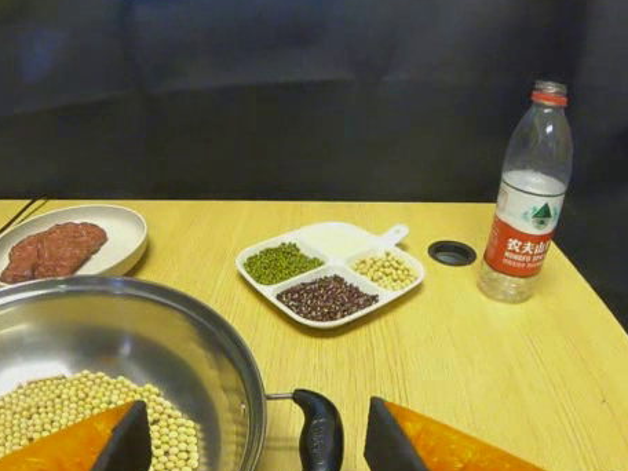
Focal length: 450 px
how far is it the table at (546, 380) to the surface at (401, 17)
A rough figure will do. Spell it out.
Fifty-two centimetres.
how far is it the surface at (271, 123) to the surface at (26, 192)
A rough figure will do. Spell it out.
Forty-six centimetres.
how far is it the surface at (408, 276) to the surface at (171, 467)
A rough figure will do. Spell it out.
Thirty centimetres.
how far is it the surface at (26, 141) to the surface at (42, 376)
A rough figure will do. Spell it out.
Fifty-three centimetres.
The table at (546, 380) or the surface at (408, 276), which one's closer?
The table at (546, 380).
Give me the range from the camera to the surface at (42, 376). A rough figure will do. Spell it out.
Twenty-eight centimetres.
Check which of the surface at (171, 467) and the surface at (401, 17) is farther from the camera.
The surface at (401, 17).
